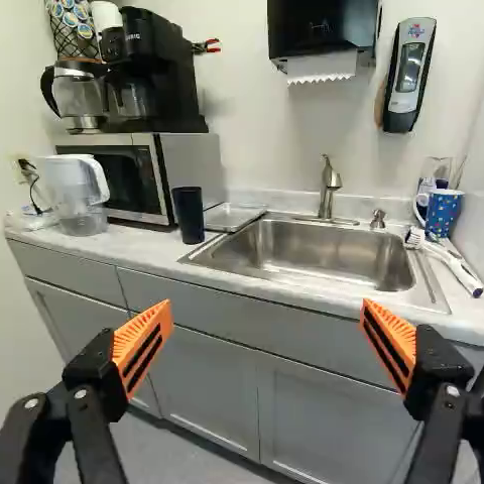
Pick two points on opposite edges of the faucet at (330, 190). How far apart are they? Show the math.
Actual span ≈ 19.3 cm
Edges: (328, 219), (332, 167)
Apparent span = √((332 − 328)² + (219 − 167)²) = 52 px
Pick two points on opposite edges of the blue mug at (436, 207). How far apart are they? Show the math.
Actual span ≈ 13.7 cm
Edges: (431, 232), (440, 188)
Apparent span = √((440 − 431)² + (232 − 188)²) = 45 px
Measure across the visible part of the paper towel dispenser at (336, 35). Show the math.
Actual span ≈ 29.8 cm
Edges: (268, 35), (376, 35)
Apparent span = 376 − 268 = 108 px
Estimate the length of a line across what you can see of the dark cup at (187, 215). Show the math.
Actual span ≈ 7.6 cm
Edges: (176, 216), (201, 214)
Apparent span = √((201 − 176)² + (216 − 214)²) = 25 px
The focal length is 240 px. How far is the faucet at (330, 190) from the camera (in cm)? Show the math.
Depth = focal length × actual span ÷ apparent span = 240 × 19.3 ÷ 52 = 89.1 cm
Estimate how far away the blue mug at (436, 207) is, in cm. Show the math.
Depth = focal length × actual span ÷ apparent span = 240 × 13.7 ÷ 45 = 73.1 cm
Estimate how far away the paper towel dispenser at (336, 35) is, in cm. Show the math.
Depth = focal length × actual span ÷ apparent span = 240 × 29.8 ÷ 108 = 66.2 cm
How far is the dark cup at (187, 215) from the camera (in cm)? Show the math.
Depth = focal length × actual span ÷ apparent span = 240 × 7.6 ÷ 25 = 73.0 cm
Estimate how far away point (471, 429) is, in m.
0.10
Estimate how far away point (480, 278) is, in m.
0.55
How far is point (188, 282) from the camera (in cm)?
63.8
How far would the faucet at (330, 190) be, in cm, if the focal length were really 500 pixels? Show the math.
Depth = focal length × actual span ÷ apparent span = 500 × 19.3 ÷ 52 = 185.6 cm
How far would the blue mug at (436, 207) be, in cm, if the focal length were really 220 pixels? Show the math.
Depth = focal length × actual span ÷ apparent span = 220 × 13.7 ÷ 45 = 67.0 cm
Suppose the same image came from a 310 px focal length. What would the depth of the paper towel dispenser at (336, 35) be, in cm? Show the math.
Depth = focal length × actual span ÷ apparent span = 310 × 29.8 ÷ 108 = 85.5 cm
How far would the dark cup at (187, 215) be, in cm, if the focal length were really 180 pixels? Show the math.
Depth = focal length × actual span ÷ apparent span = 180 × 7.6 ÷ 25 = 54.7 cm
